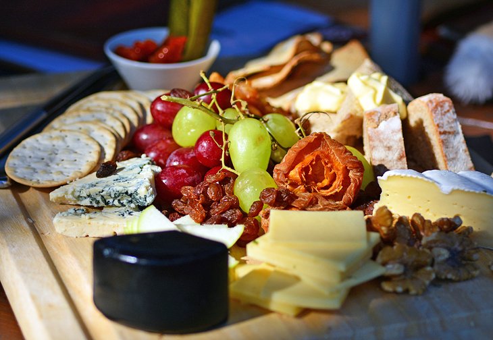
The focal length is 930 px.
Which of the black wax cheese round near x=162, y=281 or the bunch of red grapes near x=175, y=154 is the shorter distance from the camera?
black wax cheese round

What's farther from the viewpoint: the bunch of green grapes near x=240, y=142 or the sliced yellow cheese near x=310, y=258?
bunch of green grapes

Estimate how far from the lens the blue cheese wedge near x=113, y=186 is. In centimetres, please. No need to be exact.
53

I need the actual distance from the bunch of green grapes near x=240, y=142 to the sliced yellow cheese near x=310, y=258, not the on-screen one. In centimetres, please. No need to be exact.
10

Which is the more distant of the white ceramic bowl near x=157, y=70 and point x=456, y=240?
white ceramic bowl near x=157, y=70

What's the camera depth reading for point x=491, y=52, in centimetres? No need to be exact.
74

